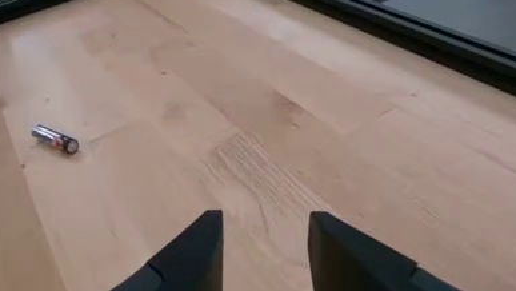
**how much further does the gripper need to advance to be level with the battery at (55, 139)**
19.8 centimeters

**Estimate how far the battery at (55, 139) sits to the left or right of the gripper tips.**
13.6 centimeters left

